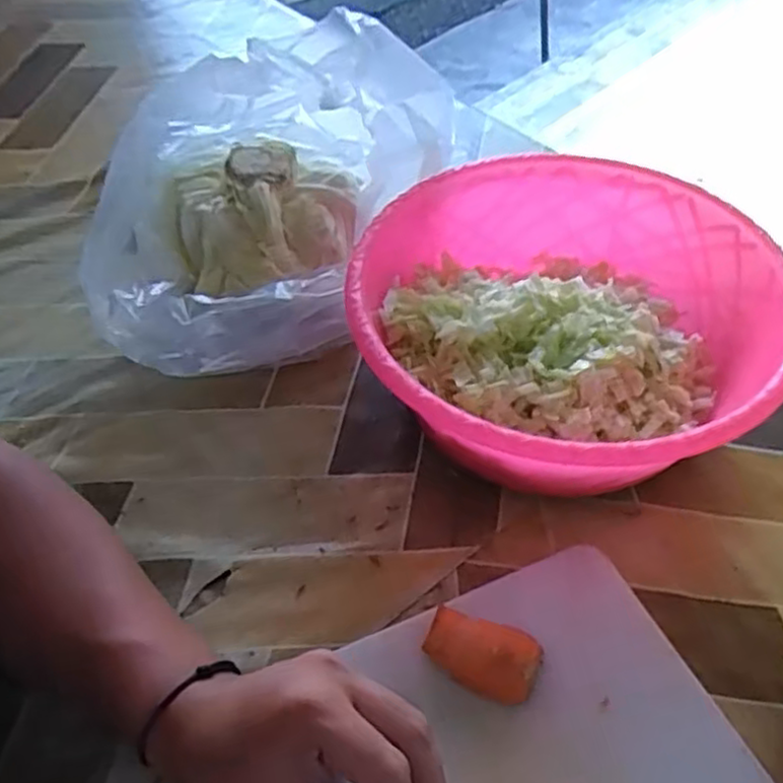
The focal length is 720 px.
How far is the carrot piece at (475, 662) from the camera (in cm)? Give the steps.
Edge pixels: (425, 637), (537, 678)
Real size ≈ 5.7 cm
Size in the image = √((537 - 425)² + (678 - 637)²) = 119 px
Distance from the camera = focal length · real size / size in the image = 720 · 5.7 / 119 = 34.5 cm
